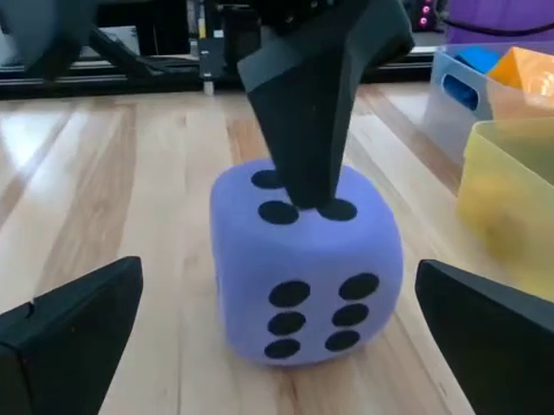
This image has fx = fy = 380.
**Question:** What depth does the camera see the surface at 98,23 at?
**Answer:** 76.4cm

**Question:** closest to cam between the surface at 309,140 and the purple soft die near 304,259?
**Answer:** The surface at 309,140

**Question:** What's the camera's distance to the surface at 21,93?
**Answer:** 45.6cm

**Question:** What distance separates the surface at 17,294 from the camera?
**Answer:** 21.2cm

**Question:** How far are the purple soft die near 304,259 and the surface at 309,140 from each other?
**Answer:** 5.2cm

